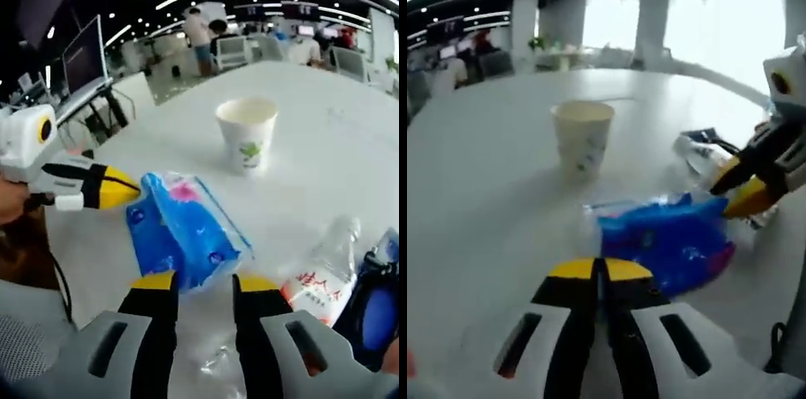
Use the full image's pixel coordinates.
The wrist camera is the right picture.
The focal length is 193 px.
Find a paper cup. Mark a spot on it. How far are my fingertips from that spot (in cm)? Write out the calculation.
Where the fingertips would meet: pixel (594, 250), depth ≈ 12.4 cm
Paper cup: pixel (583, 137), depth ≈ 19.4 cm
Ahead = object depth - fingertip depth = 19.4 - 12.4 = 7.0 cm
Right of the fingertips ≈ -1.2 cm
Down from the fingertips ≈ -9.1 cm
Total distance = sqrt(ahead^2 + right^2 + down^2) = sqrt(7.0^2 + (-1.2)^2 + (-9.1)^2) = 11.5 cm
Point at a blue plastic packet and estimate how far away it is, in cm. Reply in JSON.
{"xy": [672, 241], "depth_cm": 12.9}
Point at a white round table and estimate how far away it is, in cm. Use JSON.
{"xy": [482, 190], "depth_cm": 20.2}
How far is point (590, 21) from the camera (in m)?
3.29
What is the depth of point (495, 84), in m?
0.68
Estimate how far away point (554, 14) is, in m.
4.11
